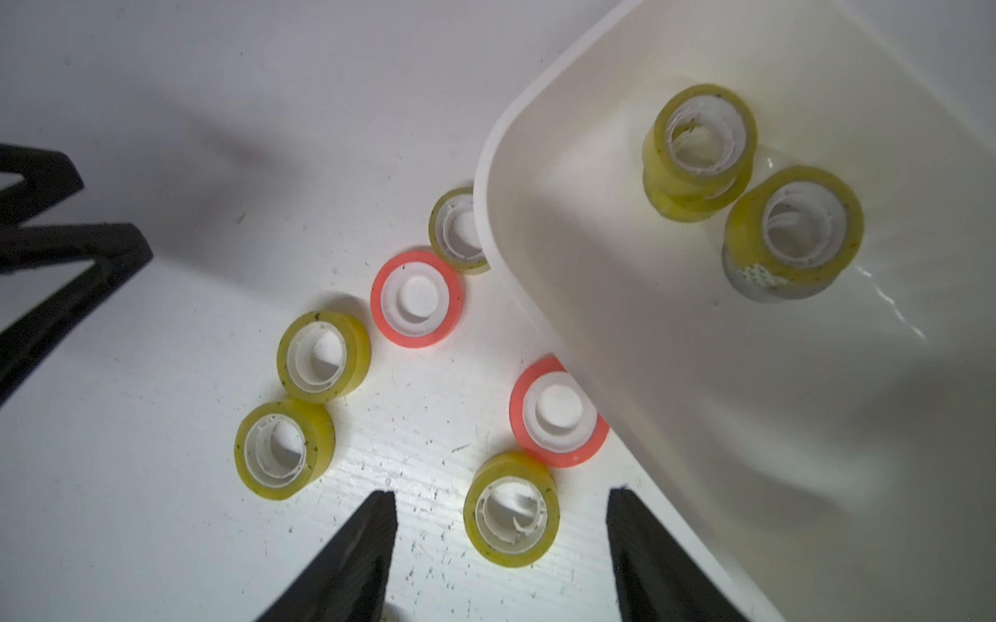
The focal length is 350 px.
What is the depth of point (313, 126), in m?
0.218
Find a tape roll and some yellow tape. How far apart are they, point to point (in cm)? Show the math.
Tape roll: at (510, 506), depth ≈ 19.4 cm
Yellow tape: at (313, 385), depth ≈ 19.1 cm
Gap in the image plane ≈ 12.5 cm
Depth gap = 19.4 − 19.1 = 0.3 cm
Straight-line distance = √(gap in the image plane² + depth gap²) = √(12.5² + 0.3²) = 12.5 cm
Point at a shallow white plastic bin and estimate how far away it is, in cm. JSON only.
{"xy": [804, 418], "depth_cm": 18.2}
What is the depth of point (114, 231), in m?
0.125
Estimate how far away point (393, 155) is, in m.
0.213
